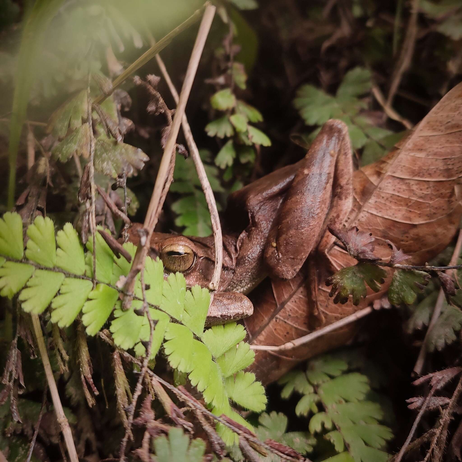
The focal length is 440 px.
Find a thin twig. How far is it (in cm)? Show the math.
Pixel: (168, 154)
Opposite edges: (124, 307), (210, 6)
Size in the image = sqrt((210 - 124)^2 + (307 - 6)^2) = 313 px
True size ≈ 6.2 cm
Distance from the camera = focal length * true size / size in the image = 440 * 6.2 / 313 = 8.7 cm
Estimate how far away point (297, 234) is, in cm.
11.6
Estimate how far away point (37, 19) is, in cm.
9.1
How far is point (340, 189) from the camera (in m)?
0.119
